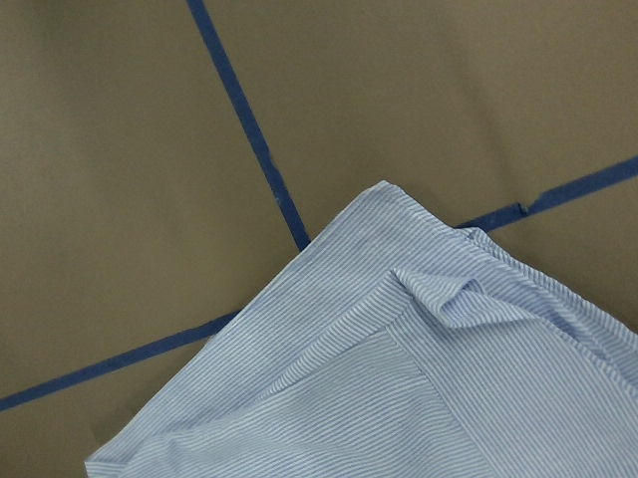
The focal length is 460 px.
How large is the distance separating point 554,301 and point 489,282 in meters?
0.03

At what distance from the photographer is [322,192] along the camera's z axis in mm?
276

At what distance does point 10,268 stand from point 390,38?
31.2 cm

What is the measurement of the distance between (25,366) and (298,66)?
11.95 inches

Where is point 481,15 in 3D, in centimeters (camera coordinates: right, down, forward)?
(8.4, -11.6, 24.0)

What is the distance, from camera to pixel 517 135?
24.5cm

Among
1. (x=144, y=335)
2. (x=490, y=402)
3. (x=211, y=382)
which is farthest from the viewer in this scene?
(x=144, y=335)

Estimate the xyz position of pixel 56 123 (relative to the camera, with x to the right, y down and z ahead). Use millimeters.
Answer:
(-179, -77, 313)

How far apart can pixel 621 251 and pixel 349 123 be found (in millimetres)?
161

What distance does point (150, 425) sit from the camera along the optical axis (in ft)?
1.03

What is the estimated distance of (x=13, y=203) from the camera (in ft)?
1.09

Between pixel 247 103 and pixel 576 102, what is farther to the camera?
pixel 247 103

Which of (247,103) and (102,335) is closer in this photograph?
(247,103)

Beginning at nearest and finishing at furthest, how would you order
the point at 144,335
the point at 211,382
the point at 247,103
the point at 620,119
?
1. the point at 620,119
2. the point at 247,103
3. the point at 211,382
4. the point at 144,335

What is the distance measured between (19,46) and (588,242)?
37.7 cm

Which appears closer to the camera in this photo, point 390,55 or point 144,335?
point 390,55

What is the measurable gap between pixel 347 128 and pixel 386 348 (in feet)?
0.42

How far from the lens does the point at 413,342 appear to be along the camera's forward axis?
26.3 cm

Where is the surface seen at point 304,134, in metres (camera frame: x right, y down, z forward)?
(-0.009, -0.061, 0.272)

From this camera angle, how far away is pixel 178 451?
0.31 m

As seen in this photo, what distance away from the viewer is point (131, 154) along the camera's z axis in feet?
0.99

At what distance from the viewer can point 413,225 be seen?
0.843 feet

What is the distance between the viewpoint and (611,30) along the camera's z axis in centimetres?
22.8
